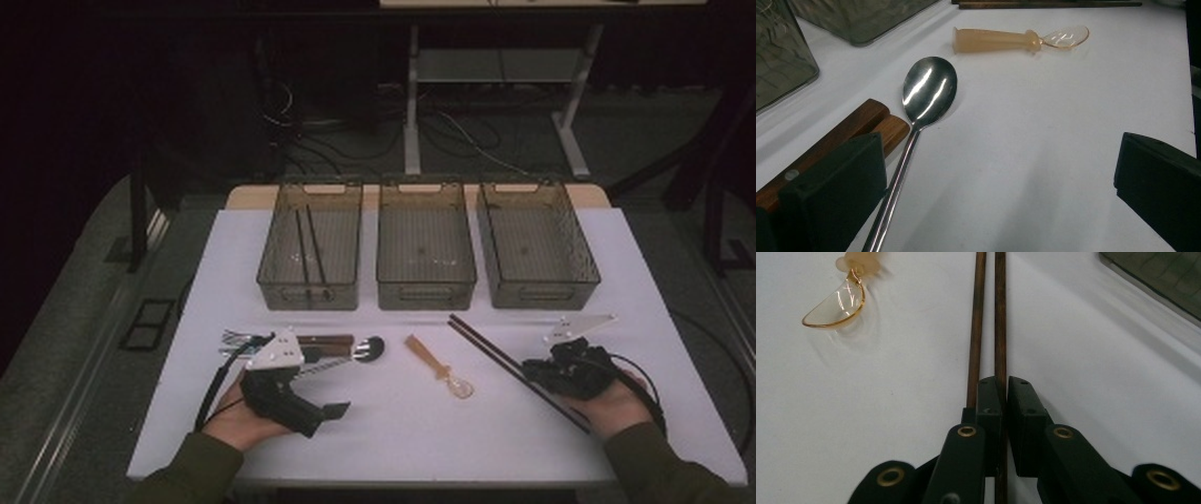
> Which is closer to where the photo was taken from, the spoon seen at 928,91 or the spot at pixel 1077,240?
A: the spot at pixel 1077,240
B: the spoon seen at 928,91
A
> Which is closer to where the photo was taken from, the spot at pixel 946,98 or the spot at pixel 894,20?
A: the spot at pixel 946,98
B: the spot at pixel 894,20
A
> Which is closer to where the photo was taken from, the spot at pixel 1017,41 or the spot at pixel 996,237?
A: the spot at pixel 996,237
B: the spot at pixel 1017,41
A
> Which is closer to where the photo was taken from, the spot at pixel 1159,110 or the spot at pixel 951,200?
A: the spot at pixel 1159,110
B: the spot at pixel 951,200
B
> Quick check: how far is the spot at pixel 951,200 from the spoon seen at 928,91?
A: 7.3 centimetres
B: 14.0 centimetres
A
